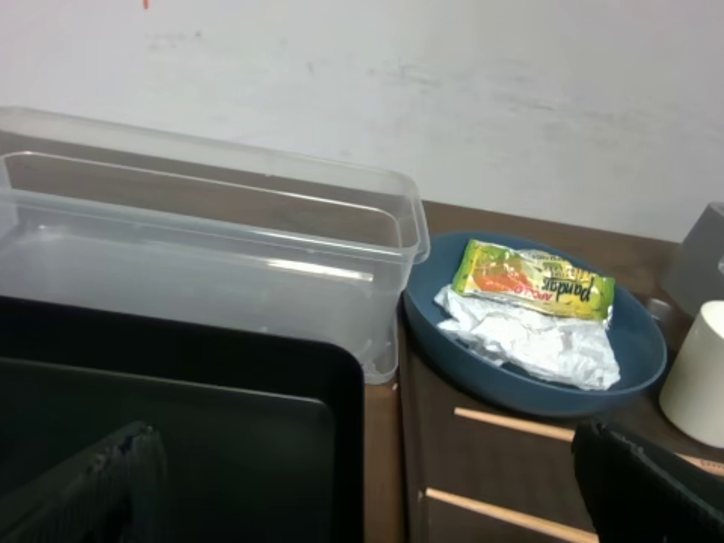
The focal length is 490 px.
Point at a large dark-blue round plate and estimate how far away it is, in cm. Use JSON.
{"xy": [534, 397], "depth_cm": 30.8}
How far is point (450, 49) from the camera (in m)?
0.545
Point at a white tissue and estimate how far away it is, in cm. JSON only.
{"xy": [558, 346], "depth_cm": 37.3}
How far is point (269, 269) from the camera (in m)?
0.302
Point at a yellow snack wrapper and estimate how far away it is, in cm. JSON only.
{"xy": [528, 278], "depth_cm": 43.9}
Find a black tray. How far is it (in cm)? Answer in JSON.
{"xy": [18, 377], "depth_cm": 28.9}
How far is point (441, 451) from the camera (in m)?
0.302
